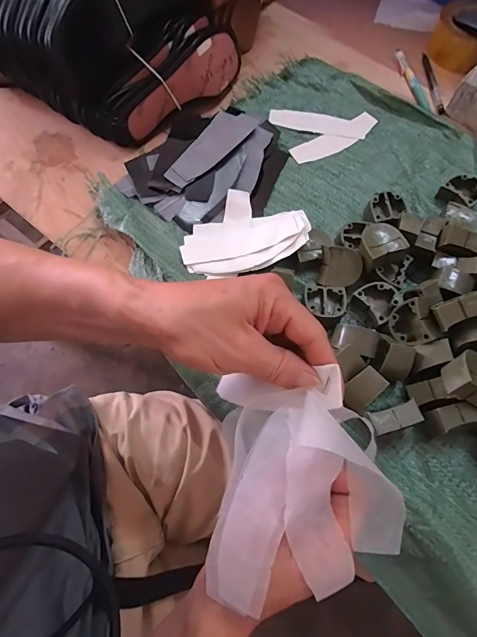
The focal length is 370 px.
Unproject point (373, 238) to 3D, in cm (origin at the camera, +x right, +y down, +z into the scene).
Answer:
(14.3, -8.4, 39.3)

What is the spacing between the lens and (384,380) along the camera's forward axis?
33.6cm

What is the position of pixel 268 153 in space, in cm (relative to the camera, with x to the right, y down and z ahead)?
(4.1, -22.3, 50.3)

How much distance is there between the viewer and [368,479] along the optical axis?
23.1 centimetres

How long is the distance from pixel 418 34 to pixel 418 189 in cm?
31.8

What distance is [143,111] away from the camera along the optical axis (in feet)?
1.604

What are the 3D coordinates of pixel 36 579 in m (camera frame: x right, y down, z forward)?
(-0.168, 0.217, 0.309)

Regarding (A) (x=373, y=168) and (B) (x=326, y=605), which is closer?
(A) (x=373, y=168)

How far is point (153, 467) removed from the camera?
16.32 inches

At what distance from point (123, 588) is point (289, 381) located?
290 millimetres

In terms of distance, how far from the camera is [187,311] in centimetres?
22.8

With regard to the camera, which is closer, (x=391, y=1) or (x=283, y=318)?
(x=283, y=318)

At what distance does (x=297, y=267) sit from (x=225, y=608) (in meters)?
0.316

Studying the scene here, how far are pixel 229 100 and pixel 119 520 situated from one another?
0.560m

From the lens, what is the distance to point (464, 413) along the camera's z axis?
1.085ft

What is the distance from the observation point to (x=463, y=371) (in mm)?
318

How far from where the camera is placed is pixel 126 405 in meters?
0.472

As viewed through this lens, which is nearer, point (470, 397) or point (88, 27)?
point (470, 397)

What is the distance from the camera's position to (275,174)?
49.3 cm

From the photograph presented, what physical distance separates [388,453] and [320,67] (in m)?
0.550

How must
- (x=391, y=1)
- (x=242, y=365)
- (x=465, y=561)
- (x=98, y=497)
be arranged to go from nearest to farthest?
(x=242, y=365) → (x=465, y=561) → (x=98, y=497) → (x=391, y=1)

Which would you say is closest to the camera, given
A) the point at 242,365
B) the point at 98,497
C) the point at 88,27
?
the point at 242,365

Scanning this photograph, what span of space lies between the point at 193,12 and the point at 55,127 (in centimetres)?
25.0
